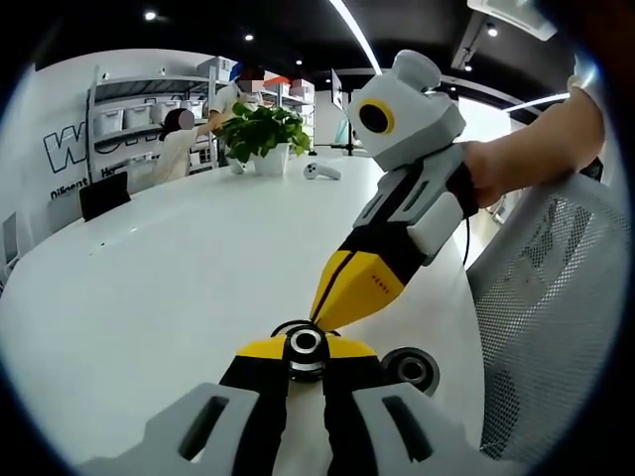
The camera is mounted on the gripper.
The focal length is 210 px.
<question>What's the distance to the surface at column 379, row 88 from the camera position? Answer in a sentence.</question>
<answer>The distance from the camera to the surface at column 379, row 88 is 10.4 cm.</answer>
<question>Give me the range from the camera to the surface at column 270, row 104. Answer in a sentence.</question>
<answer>Measured from the camera, the surface at column 270, row 104 is 335.1 cm away.</answer>
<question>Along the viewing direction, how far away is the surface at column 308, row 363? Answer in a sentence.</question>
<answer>From the viewpoint of this photo, the surface at column 308, row 363 is 11.2 cm away.</answer>
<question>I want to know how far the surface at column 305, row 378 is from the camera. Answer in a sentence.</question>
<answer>From the lens, the surface at column 305, row 378 is about 11.2 cm away.</answer>
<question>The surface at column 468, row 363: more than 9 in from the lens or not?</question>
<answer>no</answer>
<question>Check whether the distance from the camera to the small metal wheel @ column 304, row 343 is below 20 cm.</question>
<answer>yes</answer>
